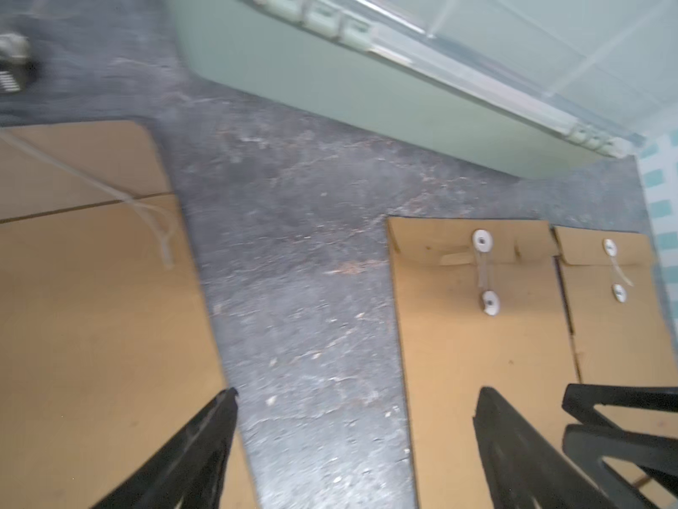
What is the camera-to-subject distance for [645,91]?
19.9 cm

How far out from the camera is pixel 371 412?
9.20 inches

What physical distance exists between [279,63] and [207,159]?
8.6cm

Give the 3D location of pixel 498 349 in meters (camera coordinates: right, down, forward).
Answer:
(0.169, 0.094, 0.293)

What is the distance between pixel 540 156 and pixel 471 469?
29.0 cm

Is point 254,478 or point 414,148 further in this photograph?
point 414,148

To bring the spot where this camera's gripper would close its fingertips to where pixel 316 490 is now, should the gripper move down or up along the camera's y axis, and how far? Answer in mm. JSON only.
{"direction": "down", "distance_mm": 110}

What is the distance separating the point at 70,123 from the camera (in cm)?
19.2

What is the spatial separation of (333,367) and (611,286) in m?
0.429

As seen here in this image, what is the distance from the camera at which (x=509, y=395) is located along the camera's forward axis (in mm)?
288

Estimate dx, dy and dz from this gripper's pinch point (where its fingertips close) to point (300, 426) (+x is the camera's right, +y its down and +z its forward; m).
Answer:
(-0.033, 0.069, 0.116)

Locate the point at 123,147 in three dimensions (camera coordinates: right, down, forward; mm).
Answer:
(-145, -68, 199)

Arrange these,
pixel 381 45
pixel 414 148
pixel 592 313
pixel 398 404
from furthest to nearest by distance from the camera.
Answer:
pixel 592 313
pixel 414 148
pixel 398 404
pixel 381 45

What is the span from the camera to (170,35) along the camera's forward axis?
0.225m

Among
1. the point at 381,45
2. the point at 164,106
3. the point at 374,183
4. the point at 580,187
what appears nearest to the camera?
the point at 381,45

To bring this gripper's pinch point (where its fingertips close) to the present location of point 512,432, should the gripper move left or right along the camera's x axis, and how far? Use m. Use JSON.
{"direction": "right", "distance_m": 0.040}

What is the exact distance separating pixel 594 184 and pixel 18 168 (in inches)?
25.44

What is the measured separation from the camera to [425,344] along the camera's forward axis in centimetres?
26.2

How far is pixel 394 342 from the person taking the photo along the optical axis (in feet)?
0.826

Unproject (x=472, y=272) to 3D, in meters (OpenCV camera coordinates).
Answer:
(0.144, 0.018, 0.298)

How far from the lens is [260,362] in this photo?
0.211 metres

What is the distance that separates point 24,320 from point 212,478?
161mm

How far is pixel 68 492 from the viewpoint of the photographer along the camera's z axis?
0.164 metres

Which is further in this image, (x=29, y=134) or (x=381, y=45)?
(x=29, y=134)

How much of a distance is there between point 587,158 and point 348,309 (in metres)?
0.268

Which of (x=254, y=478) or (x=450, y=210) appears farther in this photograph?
(x=450, y=210)

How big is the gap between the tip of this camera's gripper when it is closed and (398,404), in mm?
170
